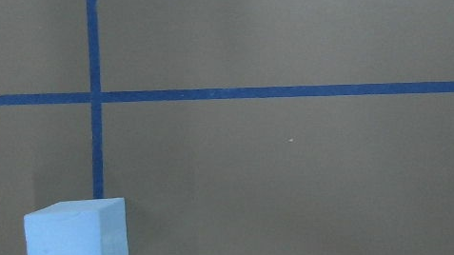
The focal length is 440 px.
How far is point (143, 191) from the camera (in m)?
0.408
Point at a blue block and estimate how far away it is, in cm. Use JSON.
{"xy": [76, 237], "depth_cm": 34.7}
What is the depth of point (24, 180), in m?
0.412
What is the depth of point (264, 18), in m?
0.407
